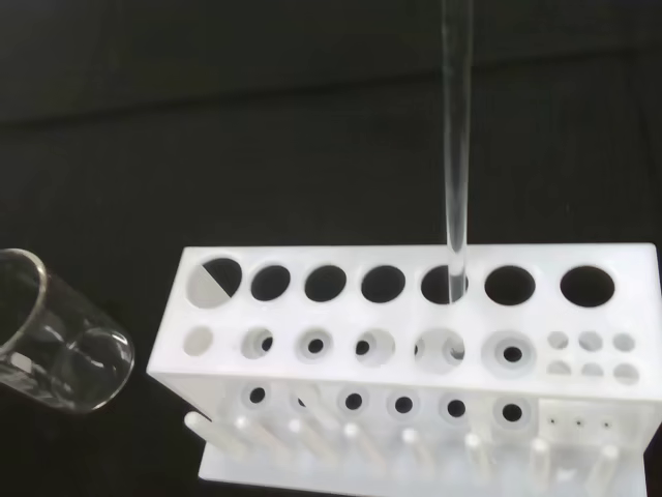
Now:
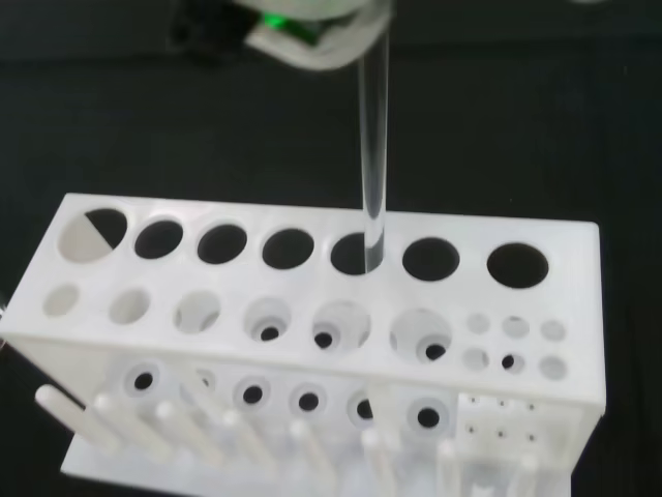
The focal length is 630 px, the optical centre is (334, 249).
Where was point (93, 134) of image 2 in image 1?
[176, 172]
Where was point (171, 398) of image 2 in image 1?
[284, 409]
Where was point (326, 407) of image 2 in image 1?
[420, 409]
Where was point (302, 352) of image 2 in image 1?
[409, 374]
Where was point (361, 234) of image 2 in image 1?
[445, 266]
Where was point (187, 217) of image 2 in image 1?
[292, 262]
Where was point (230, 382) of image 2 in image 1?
[333, 393]
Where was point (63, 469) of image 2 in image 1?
[201, 475]
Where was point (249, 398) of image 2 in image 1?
[351, 404]
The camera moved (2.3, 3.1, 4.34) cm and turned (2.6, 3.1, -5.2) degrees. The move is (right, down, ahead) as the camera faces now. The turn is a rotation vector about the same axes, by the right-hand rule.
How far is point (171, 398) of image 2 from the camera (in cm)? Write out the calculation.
In image 1: (284, 409)
Lens distortion: small
With the camera's turn undone = (284, 409) rotated by (-2.6, -3.1, 5.2) degrees = (233, 434)
Shift in x = 233 - 171 = 62 px
Pixels from centre = 233 - 334 = -101 px
Depth = (focal length * move right - pixels from centre * move ahead) / shift = (630 * 2.3 - (-101) * 4.34) / 62 = (1449 - (-438.34)) / 62 = 1887.34 / 62 = 30.4 cm
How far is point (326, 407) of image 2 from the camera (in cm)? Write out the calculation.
In image 1: (420, 409)
Lens distortion: small
With the camera's turn undone = (420, 409) rotated by (-2.6, -3.1, 5.2) degrees = (370, 445)
Shift in x = 370 - 326 = 44 px
Pixels from centre = 370 - 334 = 36 px
Depth = (focal length * move right - pixels from centre * move ahead) / shift = (630 * 2.3 - 36 * 4.34) / 44 = (1449 - 156.24) / 44 = 1292.76 / 44 = 29.4 cm
